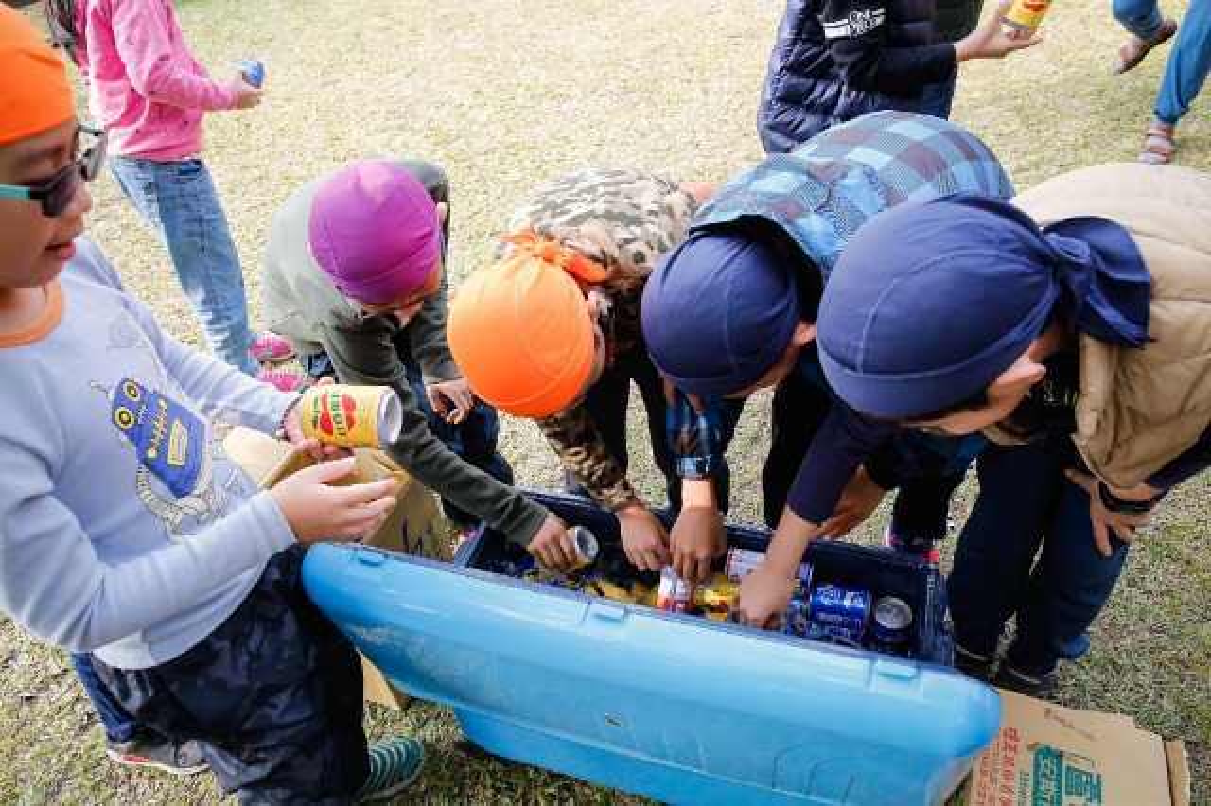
Not the pixel distance, the real one: how far is the child at [771, 335] from the sneaker at [157, 753]? Answer in feet.
=> 4 ft
Not the pixel distance, the real one: how far is the cardboard box at [388, 536] from point [850, 212]? Answer in feet.
=> 3 ft
Not the pixel distance, the real one: how far is the aluminum can at [352, 415] from point [718, 691]? Answer in feet.
=> 2 ft
Give me the range from the camera to point [718, 691]. Answer in feet.
=> 4 ft
Looking at this photo, what's the depth of the cardboard box at [388, 536]? Answer in feet.
=> 5 ft
Please report the distance between the lens and point [850, 212]. Answer in feet.
=> 4 ft
What's the distance from my viewpoint to the child at [771, 335]? Answer in feet.
=> 4 ft
